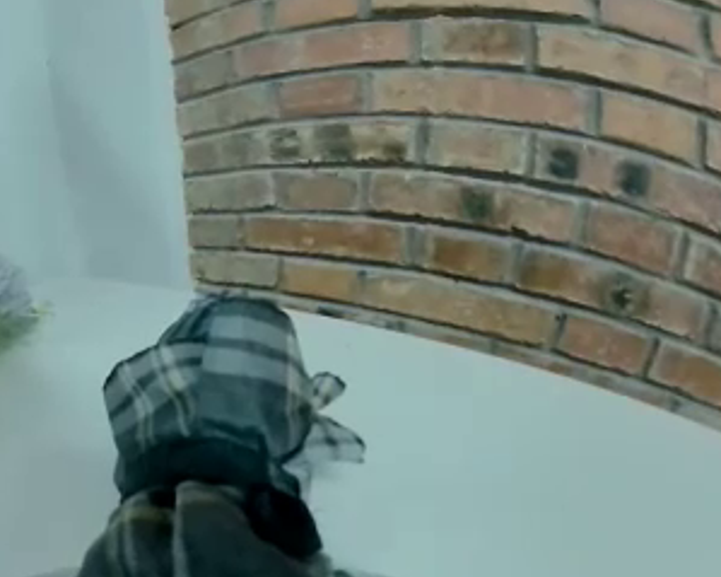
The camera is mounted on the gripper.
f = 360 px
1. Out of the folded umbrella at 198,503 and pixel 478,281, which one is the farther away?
Pixel 478,281.
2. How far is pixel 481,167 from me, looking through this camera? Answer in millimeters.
Approx. 438 mm.
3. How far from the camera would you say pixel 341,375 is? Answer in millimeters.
Approx. 222 mm.
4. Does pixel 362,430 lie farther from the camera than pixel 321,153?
Nope.
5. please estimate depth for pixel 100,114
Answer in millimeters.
Approx. 406 mm.
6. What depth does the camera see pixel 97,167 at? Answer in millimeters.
Approx. 410 mm.
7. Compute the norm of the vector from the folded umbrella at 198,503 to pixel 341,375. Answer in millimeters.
Approx. 155 mm.
